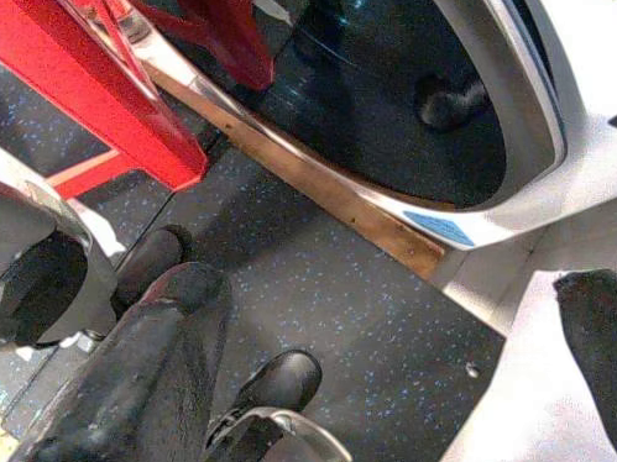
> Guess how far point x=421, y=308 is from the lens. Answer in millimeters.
654 mm
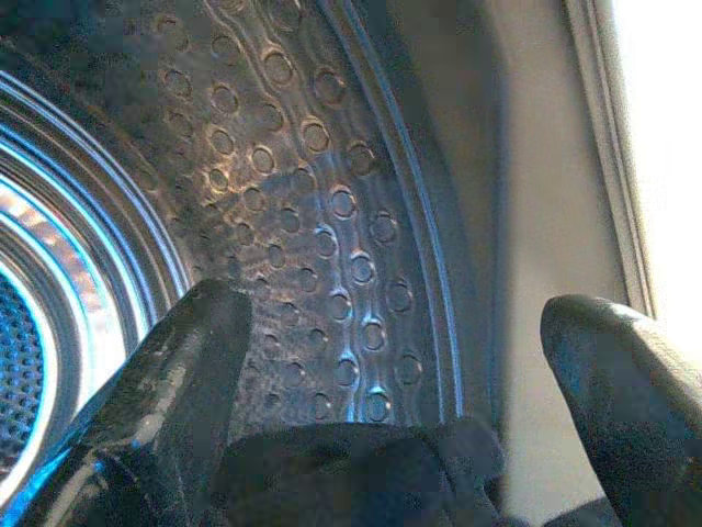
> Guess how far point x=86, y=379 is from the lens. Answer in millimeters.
497 mm
